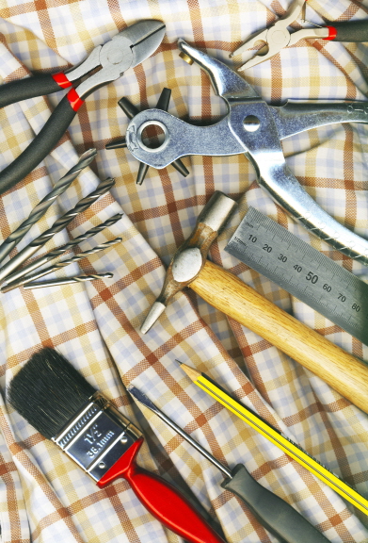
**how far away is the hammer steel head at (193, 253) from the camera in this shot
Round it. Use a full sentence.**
The camera's distance to the hammer steel head at (193, 253) comes out to 0.37 m.

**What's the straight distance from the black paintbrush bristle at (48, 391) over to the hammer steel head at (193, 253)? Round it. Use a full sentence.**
The estimated distance from the hammer steel head at (193, 253) to the black paintbrush bristle at (48, 391) is 0.11 m.

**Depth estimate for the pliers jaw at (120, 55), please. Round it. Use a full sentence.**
The image puts the pliers jaw at (120, 55) at a depth of 0.36 m.

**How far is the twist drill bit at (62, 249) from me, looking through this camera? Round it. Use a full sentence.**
The twist drill bit at (62, 249) lies at roughly 0.38 m from the camera.

